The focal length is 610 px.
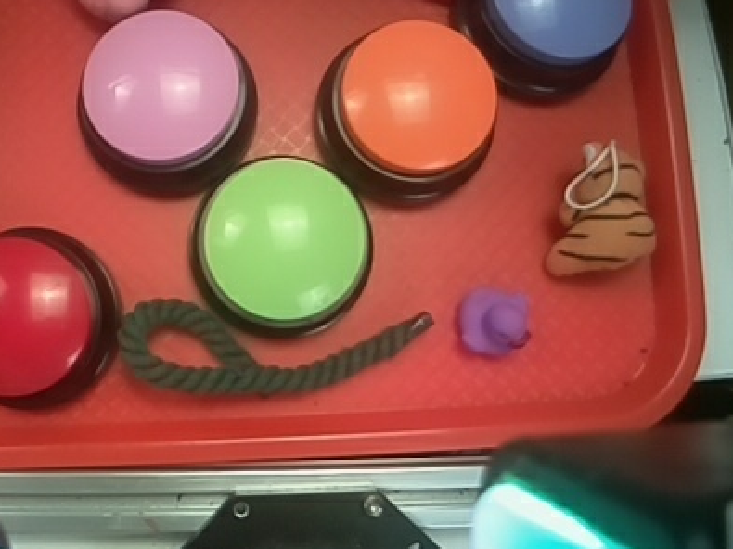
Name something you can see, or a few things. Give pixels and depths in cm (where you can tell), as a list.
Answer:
- small purple duck [498, 323]: 30.3 cm
- dark green rope [253, 379]
- pink button [164, 91]: 26.2 cm

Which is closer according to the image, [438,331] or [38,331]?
[38,331]

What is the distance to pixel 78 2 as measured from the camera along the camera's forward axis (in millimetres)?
294

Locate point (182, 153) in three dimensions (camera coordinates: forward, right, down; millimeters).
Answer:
(261, -79, -54)

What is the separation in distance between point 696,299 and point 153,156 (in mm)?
271

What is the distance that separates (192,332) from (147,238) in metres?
0.051

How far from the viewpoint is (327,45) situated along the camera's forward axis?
31.3 centimetres

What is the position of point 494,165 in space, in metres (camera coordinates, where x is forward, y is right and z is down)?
(0.324, 0.064, -0.054)

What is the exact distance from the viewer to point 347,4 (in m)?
0.318

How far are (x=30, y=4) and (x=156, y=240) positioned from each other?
139 millimetres

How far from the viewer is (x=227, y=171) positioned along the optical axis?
0.947ft

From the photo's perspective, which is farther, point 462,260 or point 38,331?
point 462,260

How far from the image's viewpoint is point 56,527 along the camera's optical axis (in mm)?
257

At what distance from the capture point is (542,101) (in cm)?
33.2

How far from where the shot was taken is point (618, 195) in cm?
30.3

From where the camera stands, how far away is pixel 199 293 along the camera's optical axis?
0.283 metres

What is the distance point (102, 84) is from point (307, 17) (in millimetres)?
111
